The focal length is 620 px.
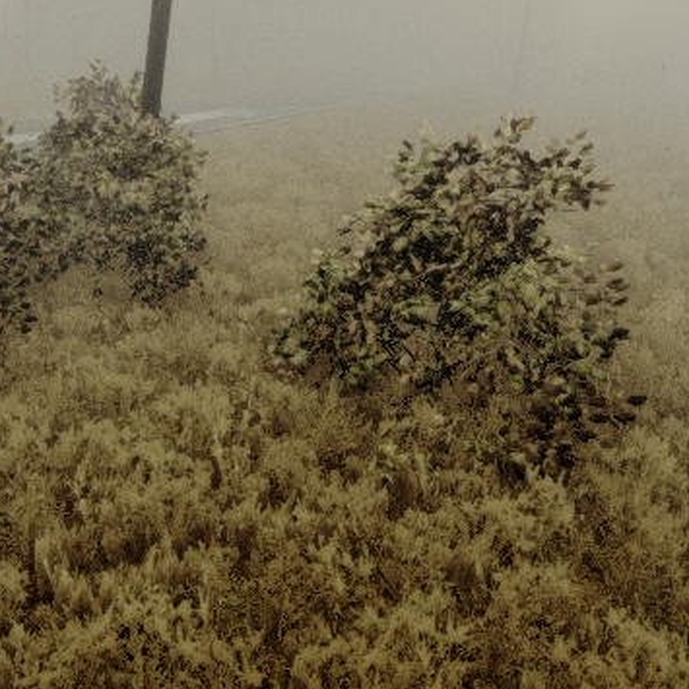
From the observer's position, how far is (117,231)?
7.10 m

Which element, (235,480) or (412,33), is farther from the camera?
(412,33)

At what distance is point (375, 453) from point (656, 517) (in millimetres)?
2100

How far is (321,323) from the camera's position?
5937 millimetres

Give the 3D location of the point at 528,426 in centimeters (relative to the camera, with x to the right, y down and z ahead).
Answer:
(172, 72, 648)

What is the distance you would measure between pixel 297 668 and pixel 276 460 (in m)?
1.87

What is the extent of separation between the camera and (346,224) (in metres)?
11.6

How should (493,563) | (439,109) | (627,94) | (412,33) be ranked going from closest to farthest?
(493,563) < (439,109) < (627,94) < (412,33)

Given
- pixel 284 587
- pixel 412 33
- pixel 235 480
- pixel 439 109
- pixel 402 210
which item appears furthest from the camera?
pixel 412 33

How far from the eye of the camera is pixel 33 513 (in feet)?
14.5

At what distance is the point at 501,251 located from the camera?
17.9ft

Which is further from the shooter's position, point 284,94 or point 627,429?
point 284,94

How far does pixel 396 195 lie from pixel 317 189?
770 cm

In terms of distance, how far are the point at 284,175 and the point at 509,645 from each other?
11492 mm

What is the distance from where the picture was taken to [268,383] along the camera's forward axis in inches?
258

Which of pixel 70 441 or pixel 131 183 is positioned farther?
pixel 131 183

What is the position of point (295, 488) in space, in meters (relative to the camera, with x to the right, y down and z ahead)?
(-0.43, 1.12, 5.21)
